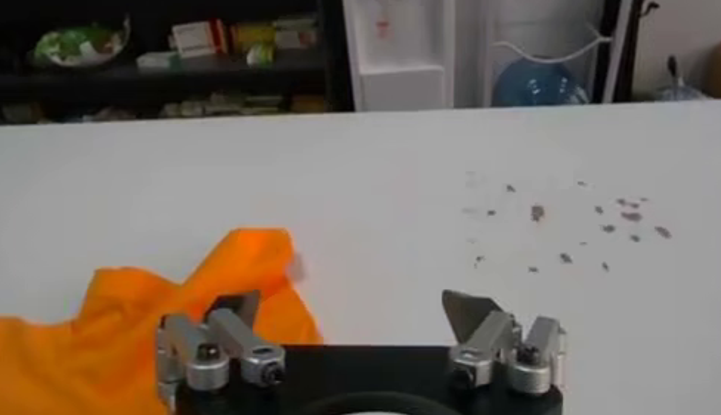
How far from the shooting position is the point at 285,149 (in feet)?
1.404

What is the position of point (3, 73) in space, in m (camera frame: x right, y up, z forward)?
(-1.390, 0.522, 1.760)

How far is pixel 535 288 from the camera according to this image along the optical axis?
0.911ft

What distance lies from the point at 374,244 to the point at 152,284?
0.462 feet

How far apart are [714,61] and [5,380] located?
2028 millimetres

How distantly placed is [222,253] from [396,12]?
1.196 metres

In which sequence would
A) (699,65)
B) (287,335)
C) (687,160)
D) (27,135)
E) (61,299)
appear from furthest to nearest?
(699,65) → (27,135) → (687,160) → (61,299) → (287,335)

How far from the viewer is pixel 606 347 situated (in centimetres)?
24.5

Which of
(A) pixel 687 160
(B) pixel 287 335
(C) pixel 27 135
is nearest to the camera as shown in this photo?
(B) pixel 287 335

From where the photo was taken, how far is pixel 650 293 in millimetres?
268

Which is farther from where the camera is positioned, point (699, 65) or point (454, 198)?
point (699, 65)

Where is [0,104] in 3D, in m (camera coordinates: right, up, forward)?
(-1.628, 0.466, 2.051)

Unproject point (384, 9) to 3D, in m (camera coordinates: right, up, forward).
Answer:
(0.066, 0.548, 1.319)

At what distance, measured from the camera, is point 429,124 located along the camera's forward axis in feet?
1.435

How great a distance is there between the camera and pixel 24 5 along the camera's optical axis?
1796 millimetres

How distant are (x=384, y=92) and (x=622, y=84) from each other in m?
0.780

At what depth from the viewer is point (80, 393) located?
0.805 ft

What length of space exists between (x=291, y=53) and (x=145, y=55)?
0.558 meters

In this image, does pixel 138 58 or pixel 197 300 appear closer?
pixel 197 300

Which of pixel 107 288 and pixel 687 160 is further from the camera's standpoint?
pixel 687 160

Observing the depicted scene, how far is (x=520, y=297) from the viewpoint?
0.274 metres

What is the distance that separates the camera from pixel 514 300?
0.894 feet

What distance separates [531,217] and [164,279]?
0.239 metres
